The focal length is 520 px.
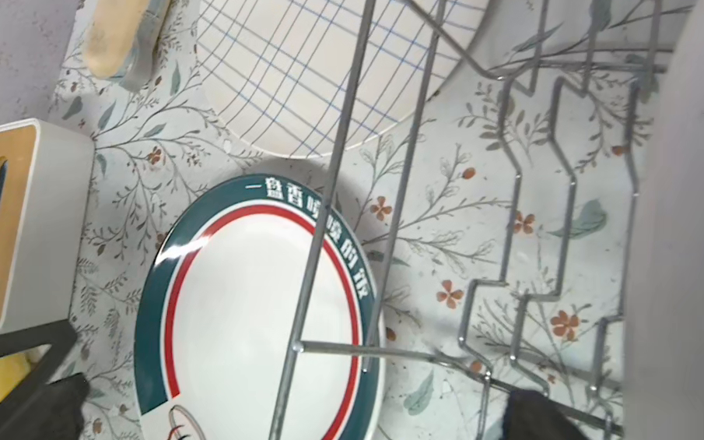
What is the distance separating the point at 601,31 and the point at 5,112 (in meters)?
0.62

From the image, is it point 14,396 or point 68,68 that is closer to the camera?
point 14,396

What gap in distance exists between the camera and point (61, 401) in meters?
0.09

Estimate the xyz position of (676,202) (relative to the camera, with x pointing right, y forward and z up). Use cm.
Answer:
(6.8, 12.0, 0.5)

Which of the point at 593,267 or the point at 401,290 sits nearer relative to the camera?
the point at 593,267

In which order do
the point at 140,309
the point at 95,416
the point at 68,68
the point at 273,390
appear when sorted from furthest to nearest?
the point at 68,68 → the point at 95,416 → the point at 140,309 → the point at 273,390

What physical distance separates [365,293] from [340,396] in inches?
2.25

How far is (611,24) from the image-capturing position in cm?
28.5

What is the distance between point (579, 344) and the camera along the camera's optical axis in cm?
28.0

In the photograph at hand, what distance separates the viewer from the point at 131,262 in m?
0.44

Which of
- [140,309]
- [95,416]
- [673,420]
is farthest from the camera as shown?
[95,416]

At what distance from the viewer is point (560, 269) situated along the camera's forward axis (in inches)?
10.58

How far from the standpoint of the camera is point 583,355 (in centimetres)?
27.9

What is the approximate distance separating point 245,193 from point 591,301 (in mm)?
213

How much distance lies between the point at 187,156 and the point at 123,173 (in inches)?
3.16

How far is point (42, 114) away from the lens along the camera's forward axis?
0.60 metres

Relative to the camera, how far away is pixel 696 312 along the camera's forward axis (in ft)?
0.40

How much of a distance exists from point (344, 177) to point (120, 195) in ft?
0.76

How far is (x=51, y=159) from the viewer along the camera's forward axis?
17.29 inches

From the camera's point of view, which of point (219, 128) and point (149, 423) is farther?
point (219, 128)

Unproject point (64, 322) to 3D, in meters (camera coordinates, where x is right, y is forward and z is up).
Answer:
(-0.173, 0.309, -0.056)

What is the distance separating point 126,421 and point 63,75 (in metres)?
0.35

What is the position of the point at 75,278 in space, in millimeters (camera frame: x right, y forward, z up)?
(-255, 467, -48)
